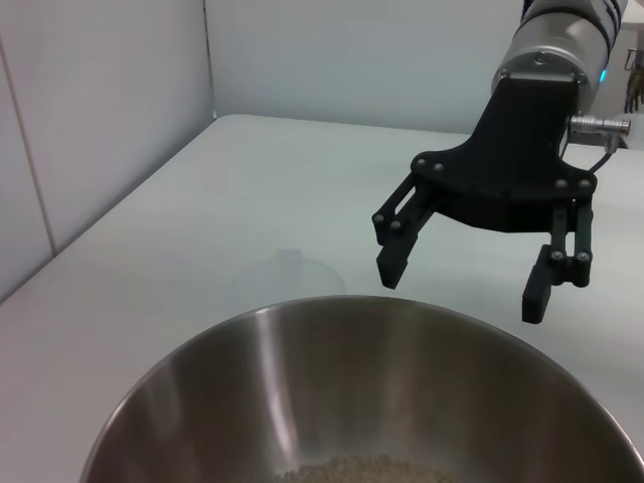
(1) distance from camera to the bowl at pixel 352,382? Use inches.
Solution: Looks like 13.5 inches.
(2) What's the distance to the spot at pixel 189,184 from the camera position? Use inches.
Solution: That's 25.9 inches.
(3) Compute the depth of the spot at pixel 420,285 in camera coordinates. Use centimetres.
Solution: The spot at pixel 420,285 sits about 50.1 centimetres away.
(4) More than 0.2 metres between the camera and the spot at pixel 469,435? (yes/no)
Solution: yes
